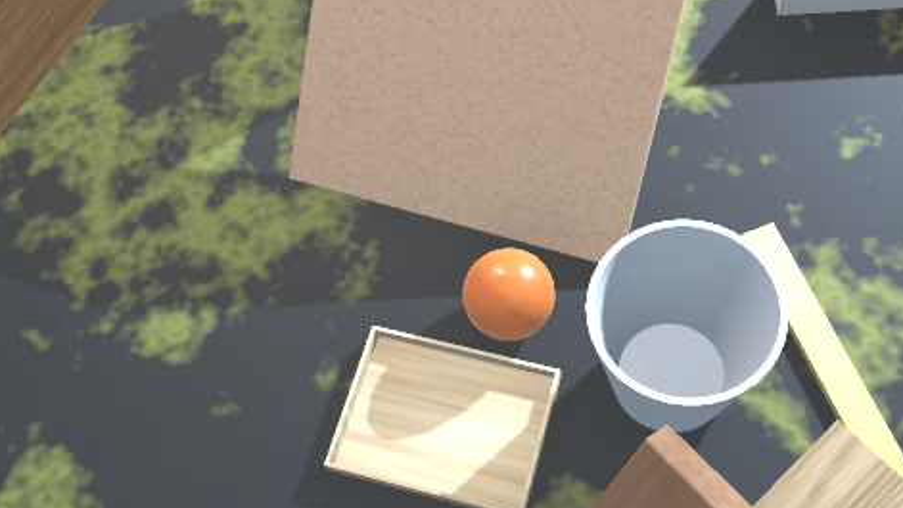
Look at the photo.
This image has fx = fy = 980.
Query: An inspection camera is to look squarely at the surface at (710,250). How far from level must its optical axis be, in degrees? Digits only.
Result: 8
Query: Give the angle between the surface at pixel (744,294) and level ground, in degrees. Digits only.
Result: 82
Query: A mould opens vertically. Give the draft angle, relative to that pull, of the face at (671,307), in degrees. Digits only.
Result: 8
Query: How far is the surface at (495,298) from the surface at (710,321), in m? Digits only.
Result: 0.099
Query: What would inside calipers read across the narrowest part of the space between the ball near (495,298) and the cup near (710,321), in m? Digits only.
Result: 0.029
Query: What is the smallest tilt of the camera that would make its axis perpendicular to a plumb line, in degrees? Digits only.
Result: 64
